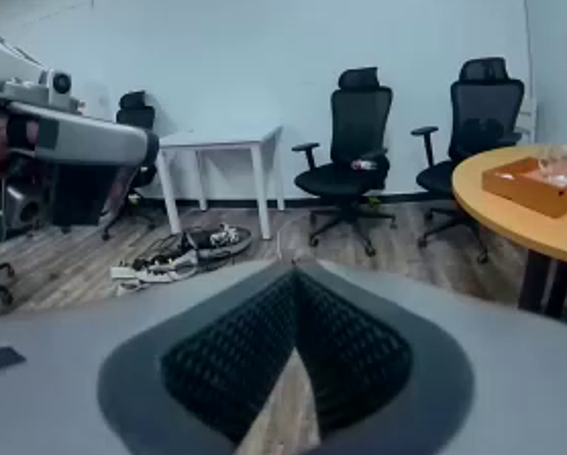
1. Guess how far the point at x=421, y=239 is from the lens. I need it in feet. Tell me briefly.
6.3 ft from the camera.
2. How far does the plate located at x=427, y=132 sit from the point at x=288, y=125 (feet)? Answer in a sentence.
I can't see the plate here.
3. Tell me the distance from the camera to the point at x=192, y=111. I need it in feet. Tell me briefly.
About 8.2 ft from the camera.
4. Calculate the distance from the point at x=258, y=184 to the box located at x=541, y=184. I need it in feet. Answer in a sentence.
That's roughly 5.5 ft.
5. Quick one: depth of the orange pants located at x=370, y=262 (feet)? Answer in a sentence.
I'd need a view that shows the orange pants, and this one doesn't.
